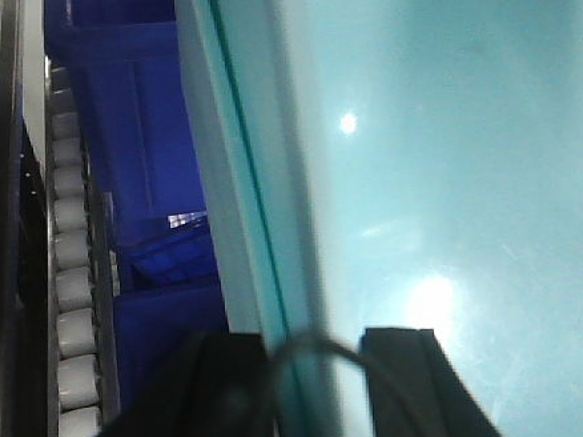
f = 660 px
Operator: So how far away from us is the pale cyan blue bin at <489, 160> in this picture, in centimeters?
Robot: 21.7
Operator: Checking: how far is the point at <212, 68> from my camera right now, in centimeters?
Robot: 14.1
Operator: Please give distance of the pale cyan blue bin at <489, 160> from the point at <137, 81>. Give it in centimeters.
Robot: 27.6
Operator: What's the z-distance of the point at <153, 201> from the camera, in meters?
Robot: 0.539
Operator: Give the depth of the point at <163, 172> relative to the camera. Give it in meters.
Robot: 0.504
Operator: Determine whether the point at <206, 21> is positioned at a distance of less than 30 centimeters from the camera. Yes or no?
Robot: yes
